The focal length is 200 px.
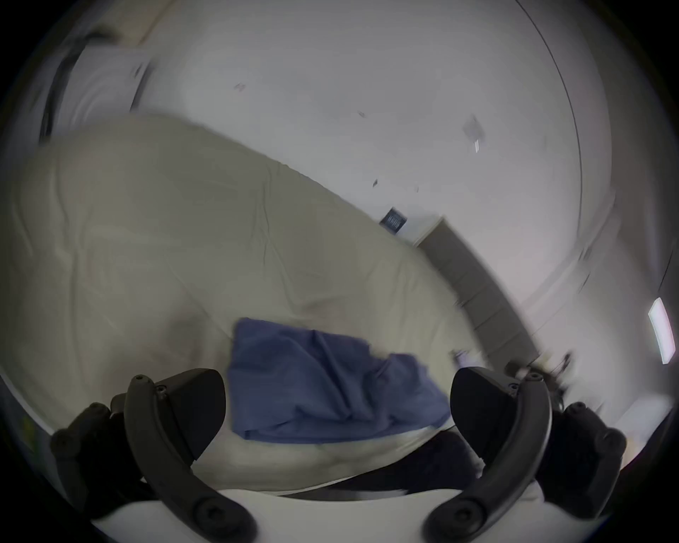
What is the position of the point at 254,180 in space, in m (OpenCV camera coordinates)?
(-0.253, -0.272, 0.522)

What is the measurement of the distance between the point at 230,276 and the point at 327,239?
1.324 feet

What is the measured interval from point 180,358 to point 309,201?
2.388 feet

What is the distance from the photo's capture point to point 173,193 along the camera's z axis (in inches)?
10.09

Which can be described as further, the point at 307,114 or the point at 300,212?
the point at 307,114

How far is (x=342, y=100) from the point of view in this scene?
801 millimetres

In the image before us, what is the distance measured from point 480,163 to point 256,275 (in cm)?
162.0

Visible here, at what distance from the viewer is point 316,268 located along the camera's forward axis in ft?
1.57

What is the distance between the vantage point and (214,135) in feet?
1.70

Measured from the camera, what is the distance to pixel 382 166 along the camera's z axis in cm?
108.9

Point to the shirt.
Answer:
(323, 385)

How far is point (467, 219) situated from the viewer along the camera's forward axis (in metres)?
1.42

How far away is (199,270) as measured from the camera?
233 millimetres

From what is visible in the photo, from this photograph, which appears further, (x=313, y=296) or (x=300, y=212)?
(x=300, y=212)

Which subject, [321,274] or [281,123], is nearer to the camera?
[321,274]

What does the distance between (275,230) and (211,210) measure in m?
0.16

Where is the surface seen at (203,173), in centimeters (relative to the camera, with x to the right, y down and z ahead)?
(-31.0, -22.7, 35.4)

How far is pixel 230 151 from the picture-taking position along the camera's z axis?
525mm
